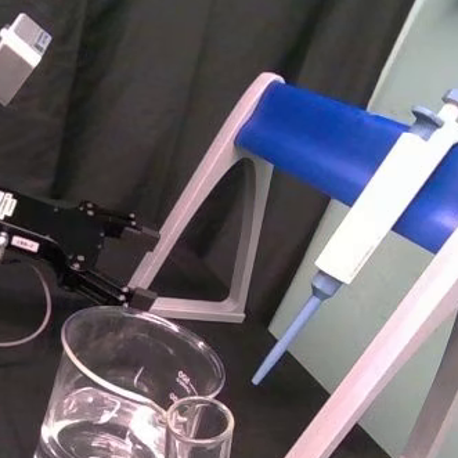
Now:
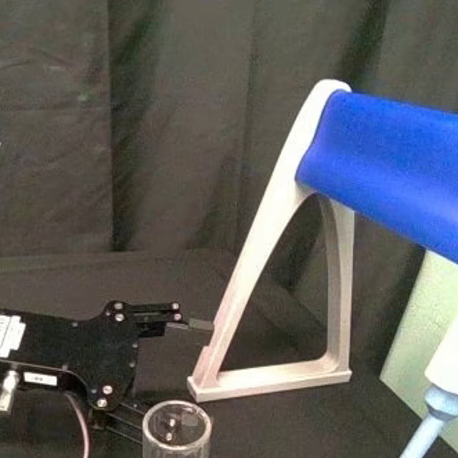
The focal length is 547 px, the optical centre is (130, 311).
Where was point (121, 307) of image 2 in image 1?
[91, 207]
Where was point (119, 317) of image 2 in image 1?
[90, 213]
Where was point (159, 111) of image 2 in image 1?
[115, 81]
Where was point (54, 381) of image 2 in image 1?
[36, 247]
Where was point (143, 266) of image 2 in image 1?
hidden
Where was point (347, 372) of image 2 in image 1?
[242, 315]
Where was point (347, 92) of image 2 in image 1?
[282, 83]
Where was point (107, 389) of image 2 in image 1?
[80, 257]
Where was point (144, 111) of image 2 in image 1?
[102, 78]
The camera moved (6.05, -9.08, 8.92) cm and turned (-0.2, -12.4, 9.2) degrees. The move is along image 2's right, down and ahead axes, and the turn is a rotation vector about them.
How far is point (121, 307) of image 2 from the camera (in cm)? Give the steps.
Same point in image 1: (91, 207)
Lens distortion: small
Corrected for the turn = (91, 207) rotated by (0.2, 12.4, -9.2) degrees = (193, 203)
Shift in y = 203 - 307 = -104 px
Pixels from centre = 203 - 311 = -108 px
Depth = (focal length * move down - pixels from centre * move ahead) / shift = (547 * (-9.08) - (-108) * 8.92) / (-104) = (-4966.76 - (-963.36)) / (-104) = -4003.4 / (-104) = 38.5 cm
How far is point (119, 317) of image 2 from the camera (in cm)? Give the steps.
Same point in image 1: (90, 213)
Lens distortion: small
Corrected for the turn = (90, 213) rotated by (0.2, 12.4, -9.2) degrees = (193, 209)
Shift in y = 209 - 317 = -108 px
Pixels from centre = 209 - 311 = -102 px
Depth = (focal length * move down - pixels from centre * move ahead) / shift = (547 * (-9.08) - (-102) * 8.92) / (-108) = (-4966.76 - (-909.84)) / (-108) = -4056.92 / (-108) = 37.6 cm
